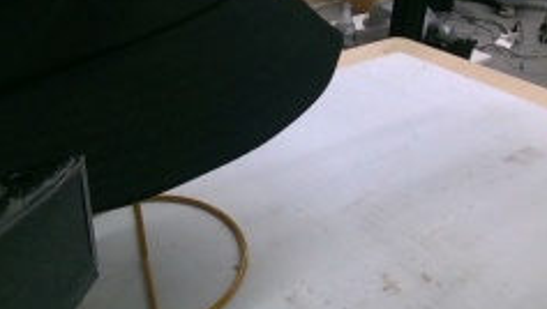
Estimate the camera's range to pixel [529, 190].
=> I'd say 0.490 m.
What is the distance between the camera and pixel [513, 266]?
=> It's roughly 0.398 m from the lens.
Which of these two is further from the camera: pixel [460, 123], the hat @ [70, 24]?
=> Pixel [460, 123] is deeper.
